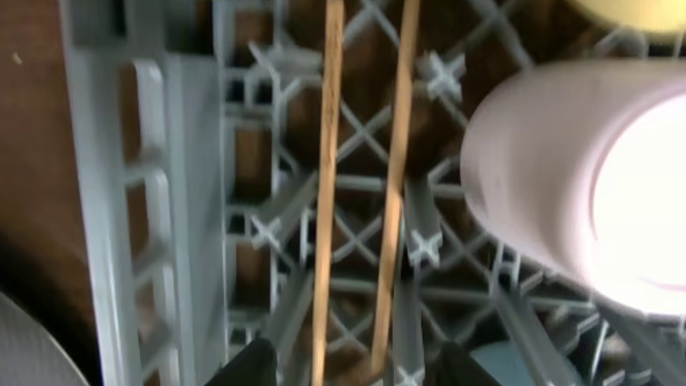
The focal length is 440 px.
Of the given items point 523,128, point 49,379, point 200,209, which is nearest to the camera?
point 523,128

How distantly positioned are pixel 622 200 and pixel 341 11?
13.3cm

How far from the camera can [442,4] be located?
0.655ft

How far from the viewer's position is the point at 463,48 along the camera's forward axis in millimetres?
200

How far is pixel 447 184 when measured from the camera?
21.4cm

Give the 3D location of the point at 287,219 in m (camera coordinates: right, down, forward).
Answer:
(-0.019, 0.009, 0.155)

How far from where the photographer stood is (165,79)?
0.167 m

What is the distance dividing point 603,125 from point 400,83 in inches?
4.02

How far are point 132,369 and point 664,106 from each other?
18.3 centimetres

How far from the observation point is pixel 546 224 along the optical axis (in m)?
0.111

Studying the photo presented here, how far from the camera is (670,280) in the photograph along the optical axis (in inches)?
3.74

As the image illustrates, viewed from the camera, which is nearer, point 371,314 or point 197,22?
point 197,22

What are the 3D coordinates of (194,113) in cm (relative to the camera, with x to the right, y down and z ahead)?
(-6.3, -3.4, 18.8)

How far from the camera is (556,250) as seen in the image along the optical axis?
0.111m

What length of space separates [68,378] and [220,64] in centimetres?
23.2

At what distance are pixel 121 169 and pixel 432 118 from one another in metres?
0.136

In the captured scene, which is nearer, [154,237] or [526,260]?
[154,237]

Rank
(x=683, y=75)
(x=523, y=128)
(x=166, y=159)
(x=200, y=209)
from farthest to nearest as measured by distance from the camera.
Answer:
(x=200, y=209) > (x=166, y=159) > (x=523, y=128) > (x=683, y=75)

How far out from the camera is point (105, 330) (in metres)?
0.156

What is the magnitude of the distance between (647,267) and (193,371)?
0.194m

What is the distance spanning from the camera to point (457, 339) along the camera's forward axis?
0.229 m

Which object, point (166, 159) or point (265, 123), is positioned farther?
point (265, 123)

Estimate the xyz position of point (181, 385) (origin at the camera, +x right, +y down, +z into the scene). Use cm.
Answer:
(-7.6, 9.0, 20.6)
